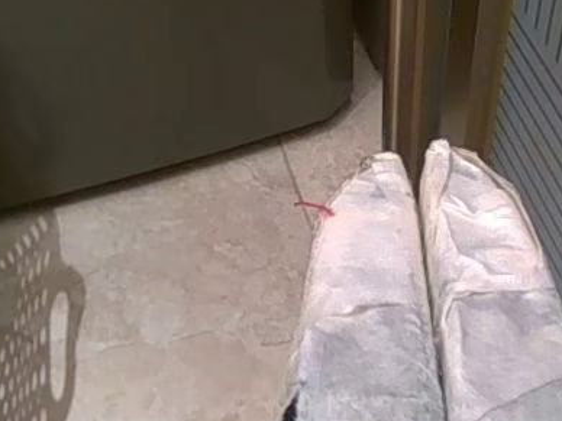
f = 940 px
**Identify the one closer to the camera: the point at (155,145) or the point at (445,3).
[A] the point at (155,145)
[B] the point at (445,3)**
[B]

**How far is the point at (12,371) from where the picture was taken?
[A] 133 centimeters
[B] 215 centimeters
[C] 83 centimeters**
[C]

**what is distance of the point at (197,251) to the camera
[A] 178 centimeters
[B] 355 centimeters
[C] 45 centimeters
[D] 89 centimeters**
[D]

